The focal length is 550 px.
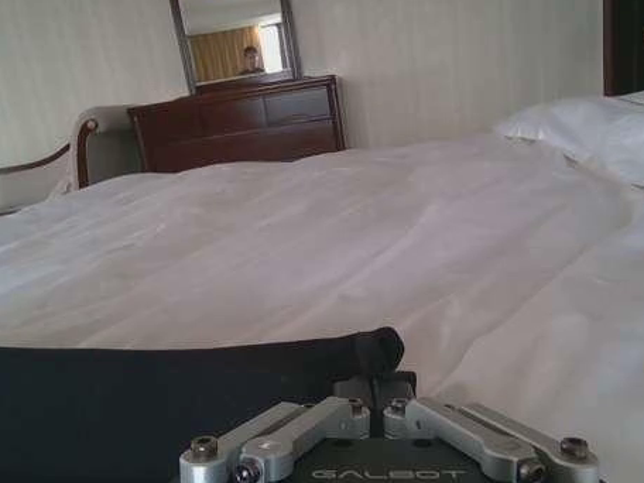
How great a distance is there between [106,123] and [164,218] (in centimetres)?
233.1

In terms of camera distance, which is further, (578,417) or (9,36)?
(9,36)

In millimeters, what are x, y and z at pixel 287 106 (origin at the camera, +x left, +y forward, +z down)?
(185, 3044, -731)

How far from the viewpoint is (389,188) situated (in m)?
0.84

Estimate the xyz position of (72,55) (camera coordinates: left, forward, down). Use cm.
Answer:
(156.1, 355.4, -116.5)

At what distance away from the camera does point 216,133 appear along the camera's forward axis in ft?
10.21

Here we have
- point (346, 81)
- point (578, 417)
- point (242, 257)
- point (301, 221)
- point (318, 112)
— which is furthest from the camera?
point (346, 81)

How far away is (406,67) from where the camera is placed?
11.122 ft

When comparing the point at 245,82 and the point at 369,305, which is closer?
the point at 369,305

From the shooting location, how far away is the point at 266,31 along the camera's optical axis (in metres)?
3.38

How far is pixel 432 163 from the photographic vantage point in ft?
3.30

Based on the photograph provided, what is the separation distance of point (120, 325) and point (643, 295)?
386 millimetres

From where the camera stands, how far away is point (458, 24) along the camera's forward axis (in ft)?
10.83

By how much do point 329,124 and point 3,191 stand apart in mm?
2249

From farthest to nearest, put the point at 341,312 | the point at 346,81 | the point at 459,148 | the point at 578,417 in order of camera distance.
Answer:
the point at 346,81 → the point at 459,148 → the point at 341,312 → the point at 578,417

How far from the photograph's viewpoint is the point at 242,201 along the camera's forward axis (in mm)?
957

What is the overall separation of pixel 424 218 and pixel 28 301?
0.43m

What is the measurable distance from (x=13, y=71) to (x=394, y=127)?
8.050 ft

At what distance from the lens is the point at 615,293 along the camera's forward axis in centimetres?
32.7

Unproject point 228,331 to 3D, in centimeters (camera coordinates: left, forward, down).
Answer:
(7.3, 43.4, 7.1)

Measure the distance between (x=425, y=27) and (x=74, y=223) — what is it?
2826 millimetres

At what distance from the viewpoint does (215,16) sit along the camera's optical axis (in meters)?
3.39

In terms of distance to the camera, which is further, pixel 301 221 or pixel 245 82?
pixel 245 82
